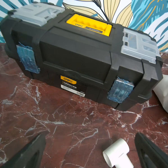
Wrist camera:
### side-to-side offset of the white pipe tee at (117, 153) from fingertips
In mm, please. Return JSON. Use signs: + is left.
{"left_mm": -65}

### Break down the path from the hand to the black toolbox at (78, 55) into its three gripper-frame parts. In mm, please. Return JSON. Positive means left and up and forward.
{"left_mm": 24, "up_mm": 47, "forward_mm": 149}

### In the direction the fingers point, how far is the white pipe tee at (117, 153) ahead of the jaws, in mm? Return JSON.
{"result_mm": 66}

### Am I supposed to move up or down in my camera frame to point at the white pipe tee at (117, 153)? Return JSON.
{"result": "down"}

